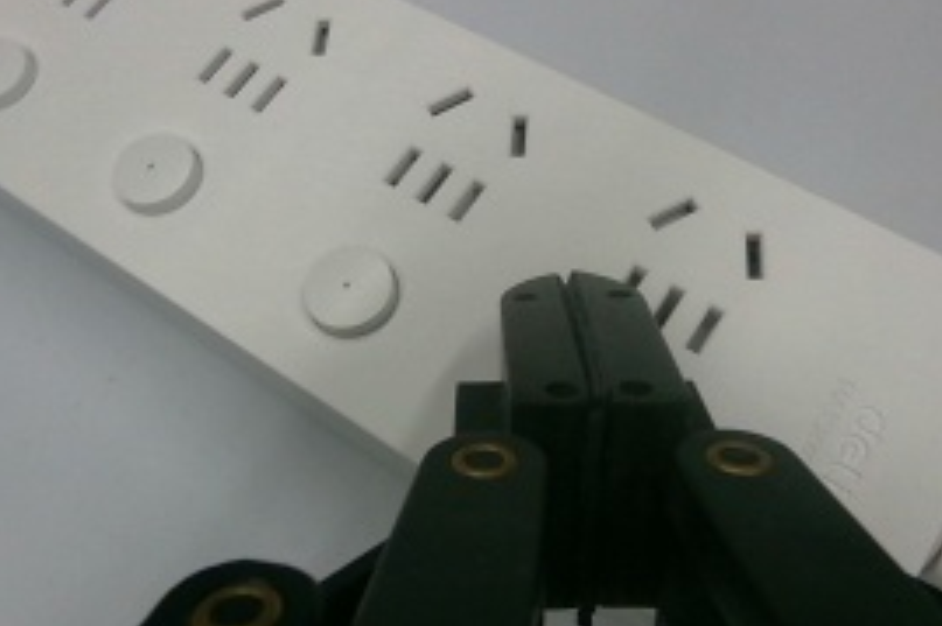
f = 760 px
Pushing the power strip from its left side in the image, would it travel toward the edge or the middle of the photo?
Options: the edge | the middle
-> the middle
If this photo were mirrored left to right, would the power strip end up on the right half?
Options: no | yes
-> yes
